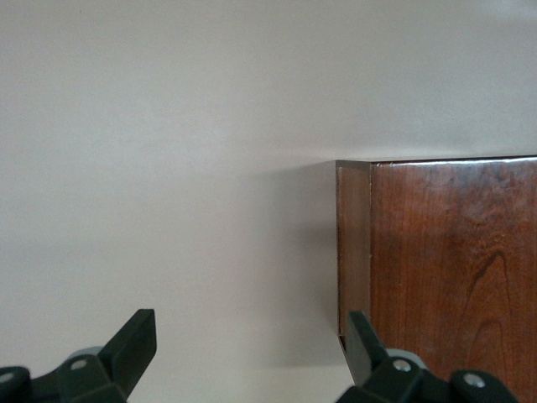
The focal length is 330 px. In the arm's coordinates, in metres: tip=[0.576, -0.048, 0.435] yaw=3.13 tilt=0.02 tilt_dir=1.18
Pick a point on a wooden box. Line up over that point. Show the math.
Wooden box: at (453, 253)
Going straight down, the gripper lands at: (268, 212)
Gap right in the picture ≈ 0.229 m
Gap up in the picture ≈ -0.025 m
Picture right, in the arm's axes = (cos(yaw), sin(yaw)) = (cos(3.13), sin(3.13)) = (-1.000, 0.012)
Picture up, in the arm's axes = (-sin(yaw), cos(yaw)) = (-0.012, -1.000)
Move = gap right × picture right + gap up × picture up = 0.229 × (-1.000, 0.012) + (-0.025) × (-0.012, -1.000) = (-0.229, 0.028) m
Target = tip + move = (0.576, -0.048) + (-0.229, 0.028) = (0.347, -0.020) m
Length of the move = √((-0.229)² + 0.028²) = 0.231 m
Lined up before the move (within 0.02 m)? 0.231 ≥ 0.02, so no
